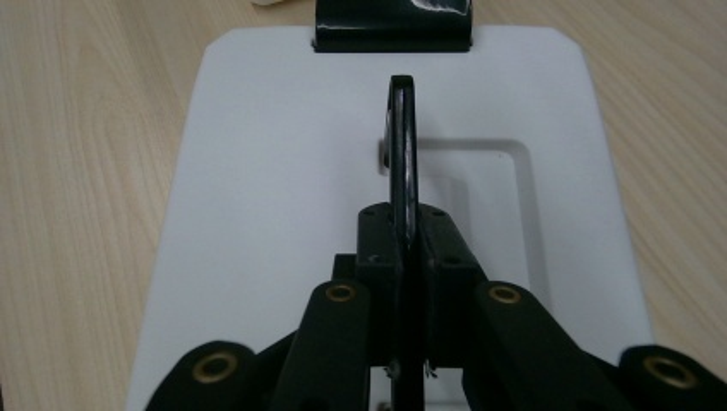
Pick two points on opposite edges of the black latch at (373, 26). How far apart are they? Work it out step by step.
Physical size ≈ 6.5 cm
Edge pixels: (316, 26), (470, 26)
Size in pixels = 470 - 316 = 154 px
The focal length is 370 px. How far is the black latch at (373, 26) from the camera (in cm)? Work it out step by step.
Distance = focal length · physical size / size in pixels = 370 · 6.5 / 154 = 15.6 cm
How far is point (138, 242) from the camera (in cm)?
17.2
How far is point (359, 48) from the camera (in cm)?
16.4
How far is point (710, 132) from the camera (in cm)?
18.1
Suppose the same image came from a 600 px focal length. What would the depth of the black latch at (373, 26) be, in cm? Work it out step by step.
Distance = focal length · physical size / size in pixels = 600 · 6.5 / 154 = 25.3 cm
